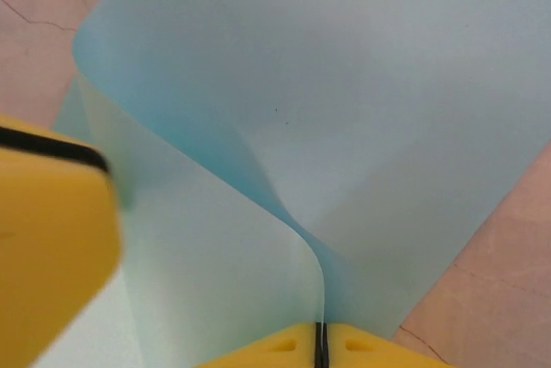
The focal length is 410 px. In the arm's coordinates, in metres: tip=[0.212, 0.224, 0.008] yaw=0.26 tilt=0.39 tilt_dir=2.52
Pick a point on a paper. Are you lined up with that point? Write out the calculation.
Paper: pixel (369, 87)
Going straight down, the gripper lands at: (323, 343)
Gap right in the image ≈ 0.010 m
Gap up in the image ≈ 0.056 m
Image right, in the arm's axes = (cos(yaw), sin(yaw)) = (cos(0.26), sin(0.26)) = (0.966, 0.257)
Image up, in the arm's axes = (-sin(yaw), cos(yaw)) = (-0.257, 0.966)
Move = gap right * image right + gap up * image up = 0.010 * (0.966, 0.257) + 0.056 * (-0.257, 0.966) = (-0.005, 0.057) m
Goal = tip + move = (0.212, 0.224) + (-0.005, 0.057) = (0.207, 0.281) m
Distance to move = sqrt((-0.005)^2 + 0.057^2) = 0.057 m
Lined up (within 0.02 m)? 0.057 >= 0.02, so no
